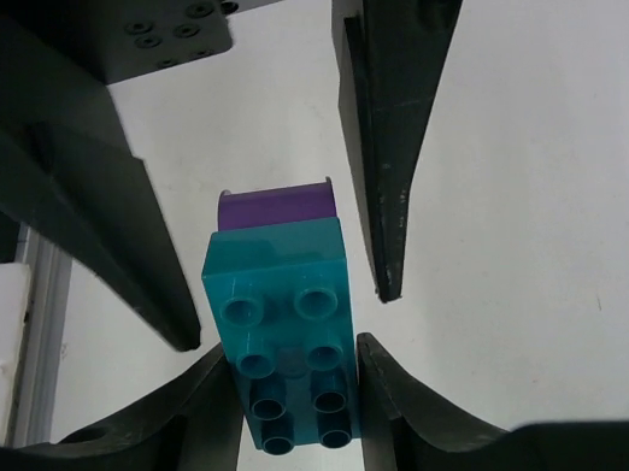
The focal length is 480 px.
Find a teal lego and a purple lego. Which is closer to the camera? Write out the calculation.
Teal lego: pixel (275, 280), depth ~ 10.6 cm
Purple lego: pixel (305, 201), depth ~ 12.8 cm
Compare the depths: 10.6 < 12.8
Closer: teal lego
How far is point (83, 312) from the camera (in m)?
0.386
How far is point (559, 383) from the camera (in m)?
0.347
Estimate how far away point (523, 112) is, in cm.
42.0
